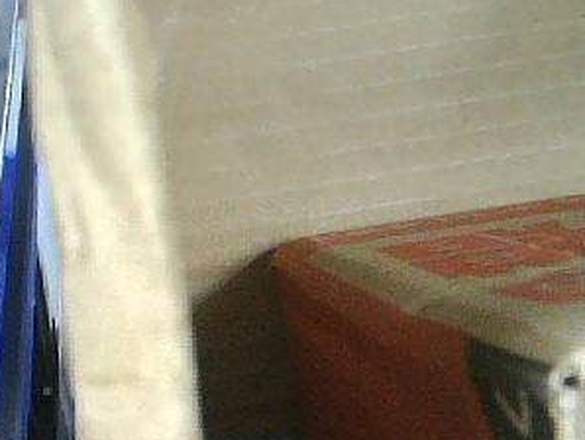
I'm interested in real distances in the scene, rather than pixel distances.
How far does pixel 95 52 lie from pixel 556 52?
22.7 cm

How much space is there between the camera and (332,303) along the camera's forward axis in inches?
8.70

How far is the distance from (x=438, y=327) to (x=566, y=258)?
4.6 cm

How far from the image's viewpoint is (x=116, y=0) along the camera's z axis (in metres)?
0.068

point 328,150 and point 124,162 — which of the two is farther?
point 328,150

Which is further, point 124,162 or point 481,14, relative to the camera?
point 481,14

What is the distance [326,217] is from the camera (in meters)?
0.268

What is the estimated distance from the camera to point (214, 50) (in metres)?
0.256

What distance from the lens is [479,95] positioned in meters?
0.273

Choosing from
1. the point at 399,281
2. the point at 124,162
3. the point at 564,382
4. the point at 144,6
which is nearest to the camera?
the point at 124,162

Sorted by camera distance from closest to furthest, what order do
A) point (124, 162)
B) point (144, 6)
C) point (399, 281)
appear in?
point (124, 162) → point (399, 281) → point (144, 6)

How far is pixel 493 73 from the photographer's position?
27.3cm

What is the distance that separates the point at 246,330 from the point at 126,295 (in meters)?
0.199

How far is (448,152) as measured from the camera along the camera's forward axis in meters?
0.273

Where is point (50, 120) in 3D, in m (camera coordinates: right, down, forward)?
(-0.017, -0.007, 0.068)

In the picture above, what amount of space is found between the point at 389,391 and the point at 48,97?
140 millimetres

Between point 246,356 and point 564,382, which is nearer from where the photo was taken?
point 564,382

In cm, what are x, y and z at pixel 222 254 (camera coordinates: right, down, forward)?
(-1.9, 0.9, 26.4)

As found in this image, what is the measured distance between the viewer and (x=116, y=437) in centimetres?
7.0

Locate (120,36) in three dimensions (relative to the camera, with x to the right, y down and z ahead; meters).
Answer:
(-0.012, -0.013, 0.068)

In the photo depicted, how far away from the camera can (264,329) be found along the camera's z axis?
0.268 m

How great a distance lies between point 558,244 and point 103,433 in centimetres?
16.4
